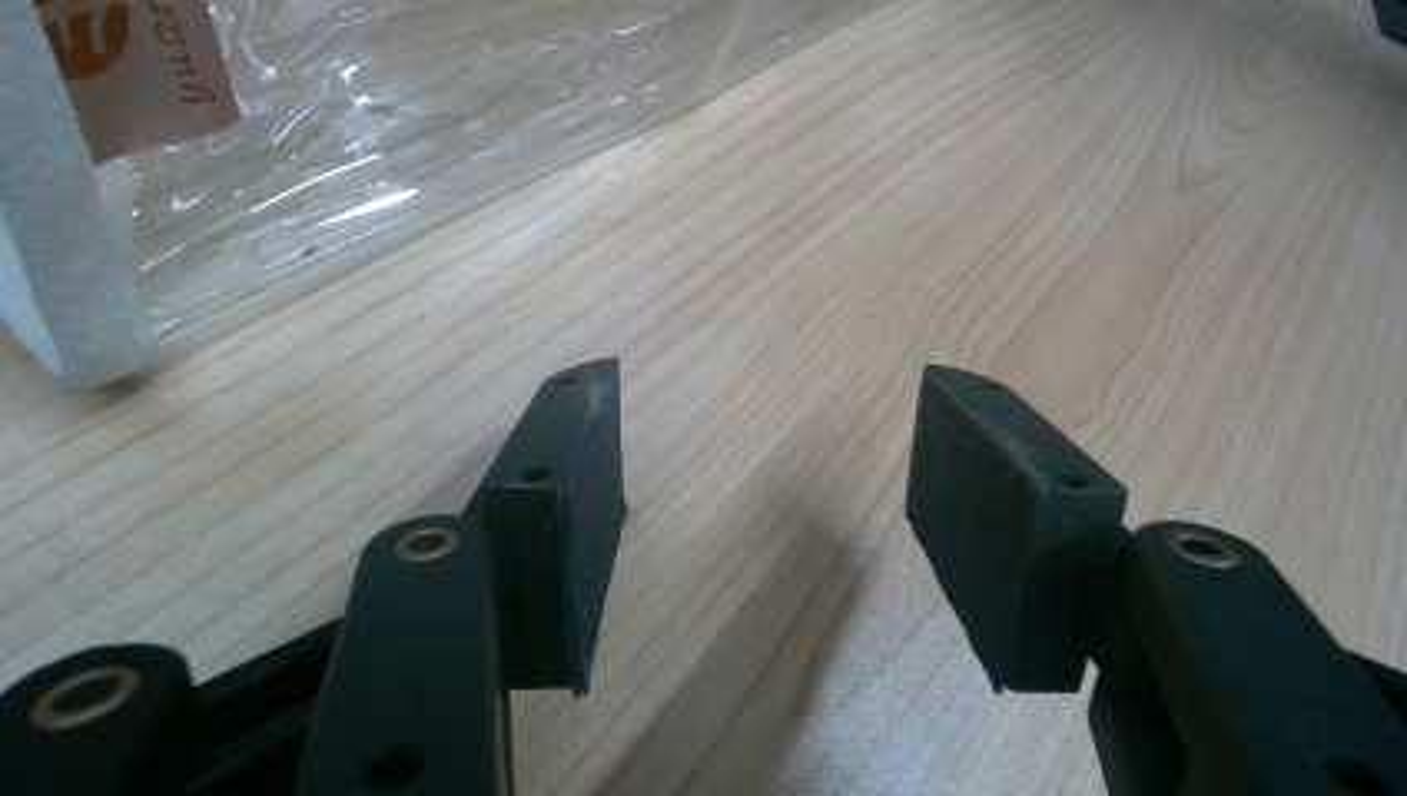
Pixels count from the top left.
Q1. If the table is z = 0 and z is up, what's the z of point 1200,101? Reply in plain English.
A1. It's 0.0 in up.

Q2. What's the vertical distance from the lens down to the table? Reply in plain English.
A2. It's 4.0 in up.

